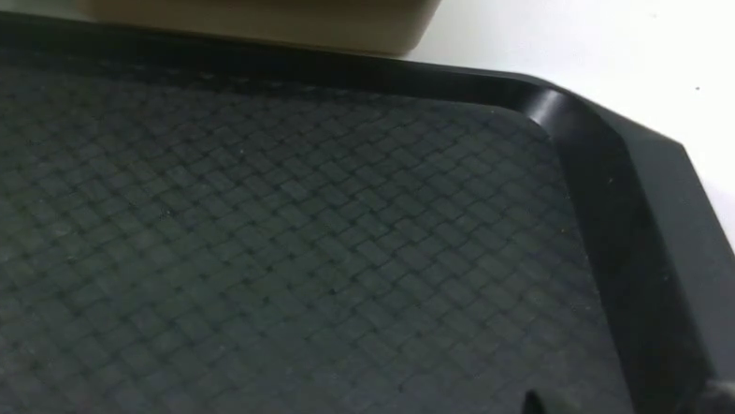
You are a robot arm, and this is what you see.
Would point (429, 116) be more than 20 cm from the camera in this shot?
yes

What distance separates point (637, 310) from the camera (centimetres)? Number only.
29.0

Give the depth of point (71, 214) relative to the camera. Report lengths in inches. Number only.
11.7

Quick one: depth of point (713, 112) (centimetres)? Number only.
43.0

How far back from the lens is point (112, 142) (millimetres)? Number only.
332

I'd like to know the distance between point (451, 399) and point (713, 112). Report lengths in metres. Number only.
0.244

